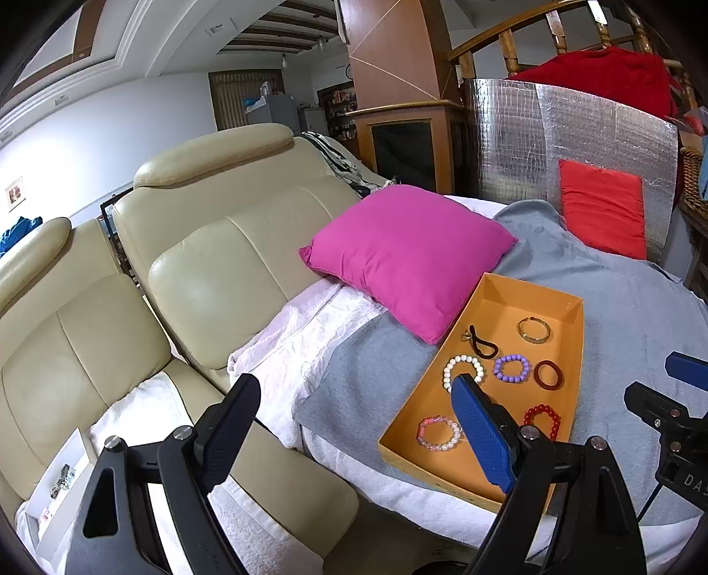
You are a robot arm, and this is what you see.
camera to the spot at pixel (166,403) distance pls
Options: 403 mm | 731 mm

403 mm

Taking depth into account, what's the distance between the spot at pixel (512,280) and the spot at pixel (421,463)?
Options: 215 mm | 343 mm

343 mm

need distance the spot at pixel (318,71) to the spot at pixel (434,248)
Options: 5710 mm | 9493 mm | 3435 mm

5710 mm

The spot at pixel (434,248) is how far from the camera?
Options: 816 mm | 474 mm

474 mm

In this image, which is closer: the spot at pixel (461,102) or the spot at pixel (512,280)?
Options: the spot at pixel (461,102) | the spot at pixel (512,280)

the spot at pixel (512,280)

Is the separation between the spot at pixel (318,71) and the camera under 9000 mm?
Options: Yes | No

Yes

